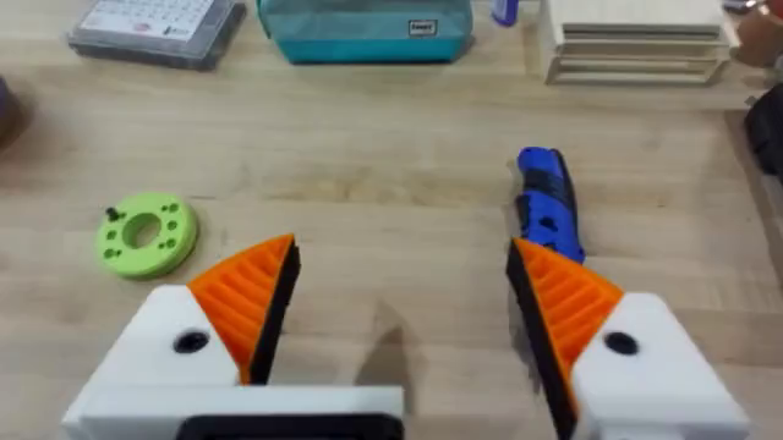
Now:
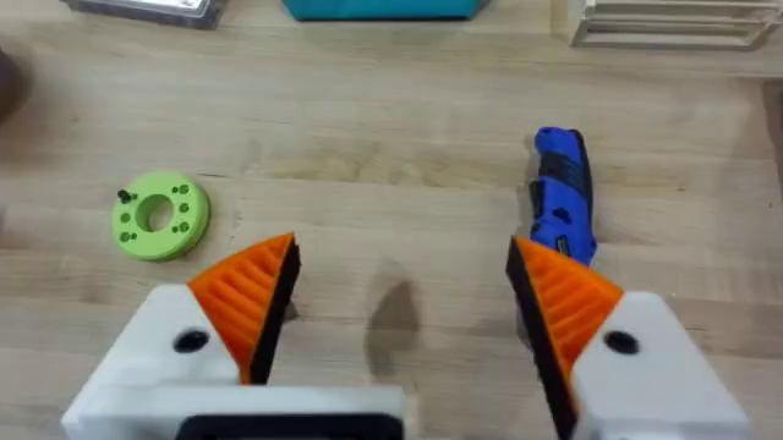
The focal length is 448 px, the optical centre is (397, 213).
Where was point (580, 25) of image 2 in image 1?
[552, 62]
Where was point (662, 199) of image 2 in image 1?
[643, 215]
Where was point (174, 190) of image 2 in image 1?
[163, 208]
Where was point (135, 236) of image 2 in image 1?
[119, 253]
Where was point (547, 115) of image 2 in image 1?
[527, 142]
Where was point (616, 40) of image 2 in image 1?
[586, 77]
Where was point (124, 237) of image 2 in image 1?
[108, 254]
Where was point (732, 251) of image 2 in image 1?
[716, 261]
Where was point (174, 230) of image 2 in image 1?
[160, 246]
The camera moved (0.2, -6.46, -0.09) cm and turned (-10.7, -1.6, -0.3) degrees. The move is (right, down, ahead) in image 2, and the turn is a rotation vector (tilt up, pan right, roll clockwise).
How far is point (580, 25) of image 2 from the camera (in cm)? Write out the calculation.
Match in image 1: (552, 62)
Lens distortion: small
With the camera's turn undone = (552, 62) rotated by (10.7, 1.6, 0.3) degrees = (582, -40)
Shift in y = -40 - 25 = -65 px
Pixels from centre = -40 - 213 = -253 px
Depth = (focal length * move down - pixels from centre * move ahead) / shift = (448 * (-6.46) - (-253) * (-0.09)) / (-65) = (-2894.08 - 22.77) / (-65) = -2916.85 / (-65) = 44.9 cm
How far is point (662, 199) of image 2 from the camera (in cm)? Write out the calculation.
Match in image 1: (643, 215)
Lens distortion: small
With the camera's turn undone = (643, 215) rotated by (10.7, 1.6, 0.3) degrees = (664, 131)
Shift in y = 131 - 199 = -68 px
Pixels from centre = 131 - 213 = -82 px
Depth = (focal length * move down - pixels from centre * move ahead) / shift = (448 * (-6.46) - (-82) * (-0.09)) / (-68) = (-2894.08 - 7.38) / (-68) = -2901.46 / (-68) = 42.7 cm
